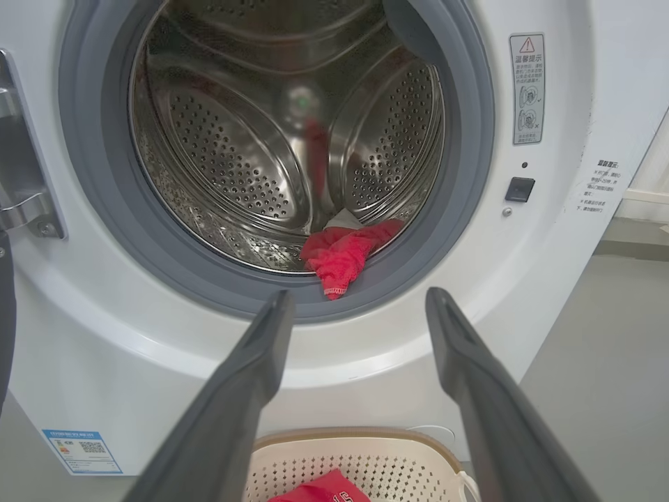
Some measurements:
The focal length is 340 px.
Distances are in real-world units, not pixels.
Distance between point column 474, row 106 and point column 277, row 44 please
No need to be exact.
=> That's roughly 38 cm.
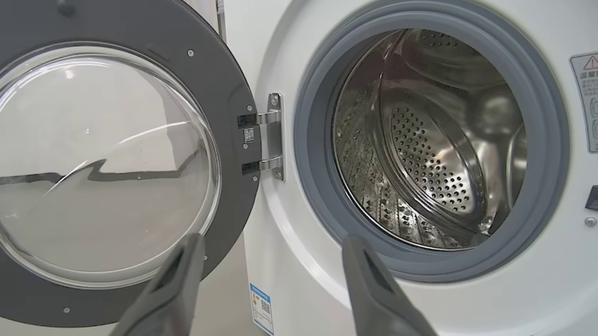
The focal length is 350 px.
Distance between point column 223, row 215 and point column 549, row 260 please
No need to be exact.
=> That's roughly 39 cm.
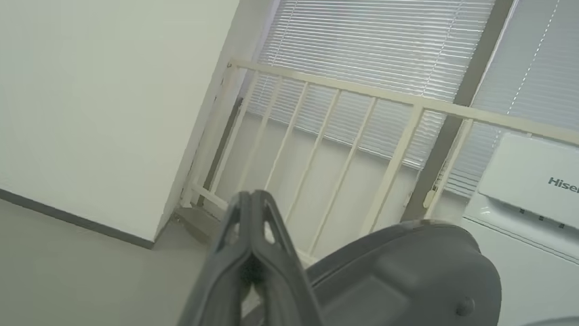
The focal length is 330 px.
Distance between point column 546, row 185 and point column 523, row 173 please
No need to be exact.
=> That's roughly 3 cm.
